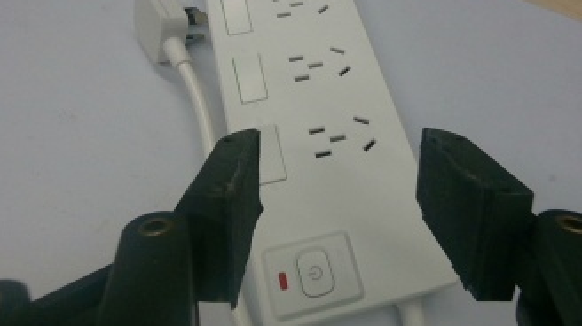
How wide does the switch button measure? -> 0.013 metres
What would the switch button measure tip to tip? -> 0.018 metres
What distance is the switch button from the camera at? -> 0.160 metres
